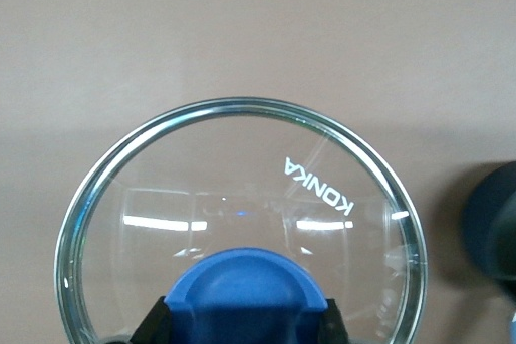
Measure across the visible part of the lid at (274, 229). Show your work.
Actual size ~ 16.1 cm
Endpoints: (62, 225), (420, 232)
Apparent size = sqrt((420 - 62)**2 + (232 - 225)**2) = 358 px
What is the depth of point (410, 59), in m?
0.447
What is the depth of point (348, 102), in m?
0.457
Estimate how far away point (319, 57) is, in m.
0.449
